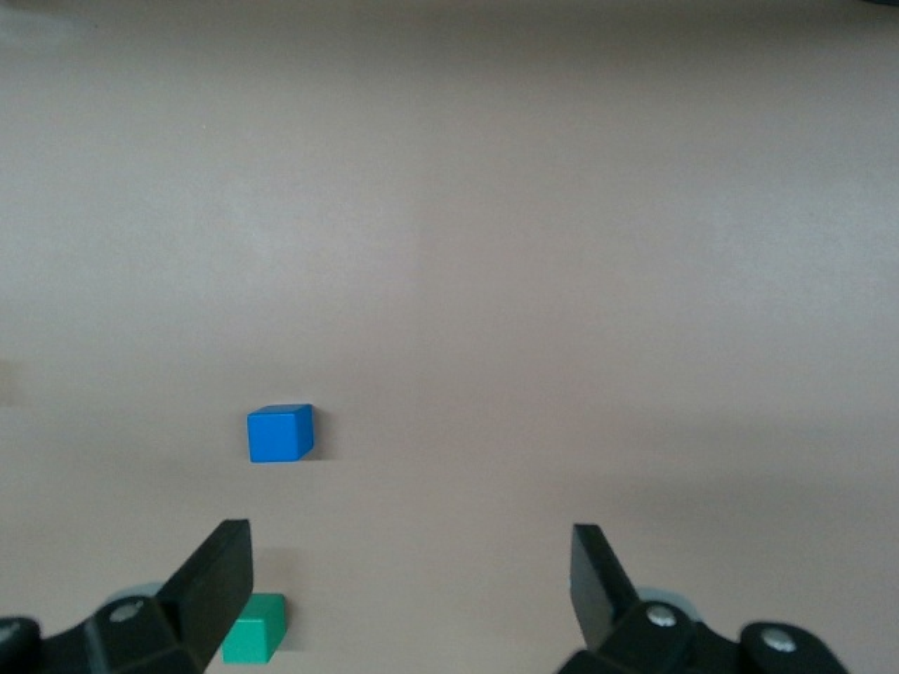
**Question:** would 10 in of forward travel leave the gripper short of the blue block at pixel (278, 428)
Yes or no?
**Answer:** Yes.

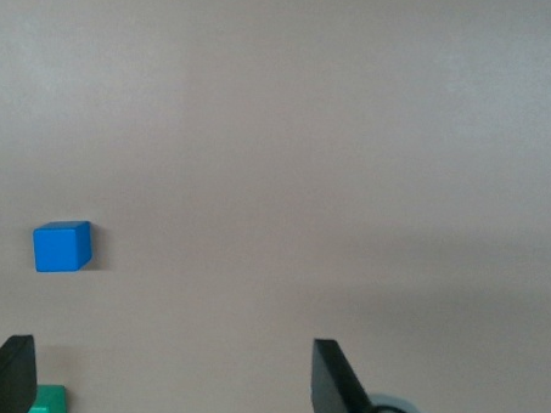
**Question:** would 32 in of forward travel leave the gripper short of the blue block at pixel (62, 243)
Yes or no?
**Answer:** No.

